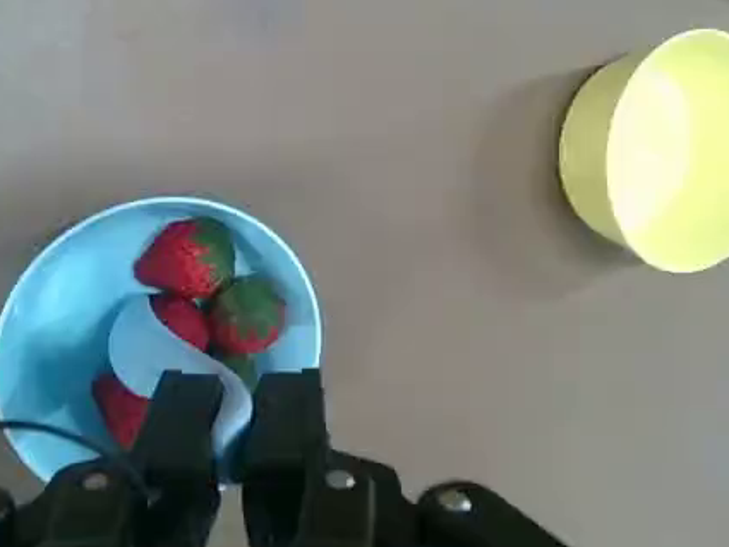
Let's figure out how wide the strawberry located at (187, 261) is.
a) 0.009 meters
b) 0.017 meters
c) 0.032 meters
Answer:
c
Quick check: how far is the yellow bowl located at (673, 138) from the blue bowl located at (59, 312)?
a) 0.161 meters
b) 0.334 meters
Answer:
b
Say the depth of the blue bowl located at (59, 312).
a) 0.859 meters
b) 0.258 meters
c) 0.471 meters
d) 0.141 meters
Answer:
b
Please compare the yellow bowl located at (673, 138) and the strawberry located at (187, 261) and say which is nearer to the camera.
a) the strawberry
b) the yellow bowl
Answer:
a
